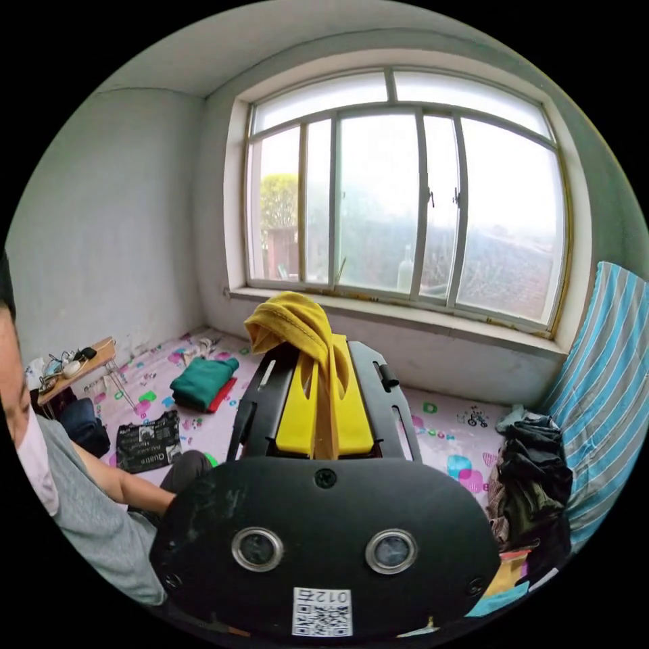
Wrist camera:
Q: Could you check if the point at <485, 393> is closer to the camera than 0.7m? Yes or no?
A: No
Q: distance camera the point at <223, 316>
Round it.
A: 2.0m
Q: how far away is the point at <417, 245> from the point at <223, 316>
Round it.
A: 2.0m
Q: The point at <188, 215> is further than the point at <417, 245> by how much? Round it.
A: 0.4m
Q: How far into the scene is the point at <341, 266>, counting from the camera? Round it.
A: 1.5m
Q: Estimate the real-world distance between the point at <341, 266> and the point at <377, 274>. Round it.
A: 0.3m
